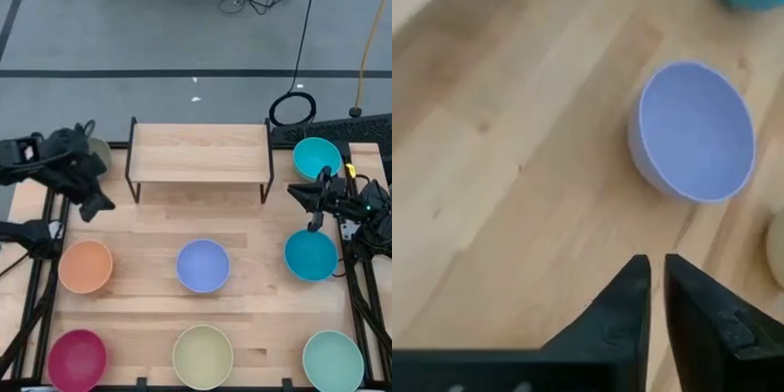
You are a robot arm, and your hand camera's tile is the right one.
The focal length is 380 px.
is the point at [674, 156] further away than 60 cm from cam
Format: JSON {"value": false}
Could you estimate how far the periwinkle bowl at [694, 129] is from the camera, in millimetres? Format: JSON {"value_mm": 433}
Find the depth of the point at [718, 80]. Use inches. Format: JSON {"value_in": 16.0}
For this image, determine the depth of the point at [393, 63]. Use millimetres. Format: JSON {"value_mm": 341}
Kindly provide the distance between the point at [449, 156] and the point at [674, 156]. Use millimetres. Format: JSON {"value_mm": 235}
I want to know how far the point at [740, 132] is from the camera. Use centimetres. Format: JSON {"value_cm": 41.3}
